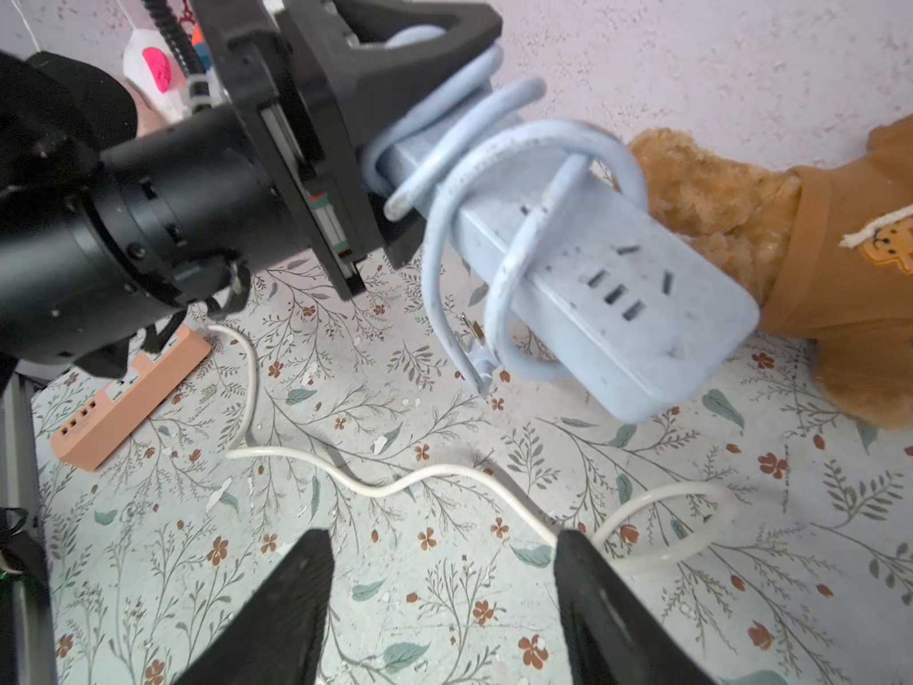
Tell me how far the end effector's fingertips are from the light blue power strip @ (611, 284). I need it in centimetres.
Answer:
It's 8.1 cm.
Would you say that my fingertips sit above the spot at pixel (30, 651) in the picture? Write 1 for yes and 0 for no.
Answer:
1.
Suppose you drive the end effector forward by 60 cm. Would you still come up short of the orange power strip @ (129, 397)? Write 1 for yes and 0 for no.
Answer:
0
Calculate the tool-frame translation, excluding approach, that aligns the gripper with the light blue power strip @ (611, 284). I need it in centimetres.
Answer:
To line the gripper up with the light blue power strip @ (611, 284) in its own frame, it should move 4.7 cm right and 5.1 cm up.
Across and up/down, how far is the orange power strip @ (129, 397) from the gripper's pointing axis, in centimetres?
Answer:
The in-plane displacement from the gripper axis to the orange power strip @ (129, 397) amounts to 33.1 cm left and 14.5 cm down.
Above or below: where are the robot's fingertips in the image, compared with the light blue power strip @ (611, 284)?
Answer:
In the image, the robot's fingertips are below the light blue power strip @ (611, 284).
